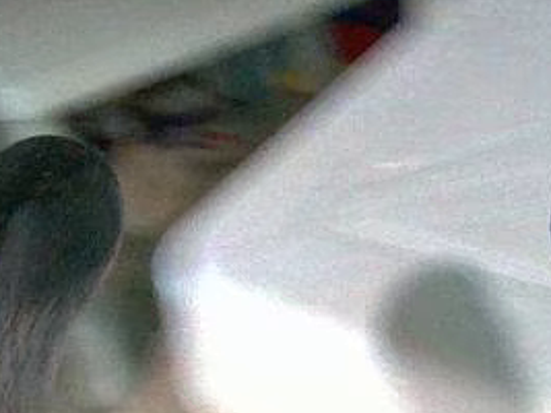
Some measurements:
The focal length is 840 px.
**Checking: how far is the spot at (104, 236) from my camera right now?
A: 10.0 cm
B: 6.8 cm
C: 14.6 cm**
A

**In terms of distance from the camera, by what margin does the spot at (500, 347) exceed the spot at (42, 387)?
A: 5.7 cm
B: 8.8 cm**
B

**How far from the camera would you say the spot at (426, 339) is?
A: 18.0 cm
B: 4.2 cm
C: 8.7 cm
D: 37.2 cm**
A

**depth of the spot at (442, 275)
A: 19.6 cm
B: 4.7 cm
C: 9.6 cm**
A

